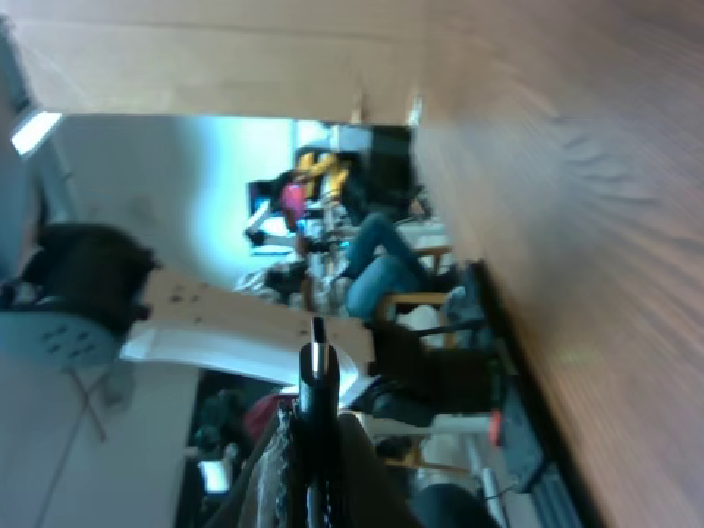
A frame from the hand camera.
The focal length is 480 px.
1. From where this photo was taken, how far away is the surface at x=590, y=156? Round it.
36 cm
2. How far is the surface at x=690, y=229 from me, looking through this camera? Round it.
27 cm
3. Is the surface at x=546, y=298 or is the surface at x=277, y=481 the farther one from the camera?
the surface at x=546, y=298
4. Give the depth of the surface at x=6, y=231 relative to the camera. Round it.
30 cm
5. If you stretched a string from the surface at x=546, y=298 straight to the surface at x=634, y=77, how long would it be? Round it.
19 cm
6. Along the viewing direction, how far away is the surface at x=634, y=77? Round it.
32 cm
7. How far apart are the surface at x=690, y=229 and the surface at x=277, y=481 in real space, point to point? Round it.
29 cm
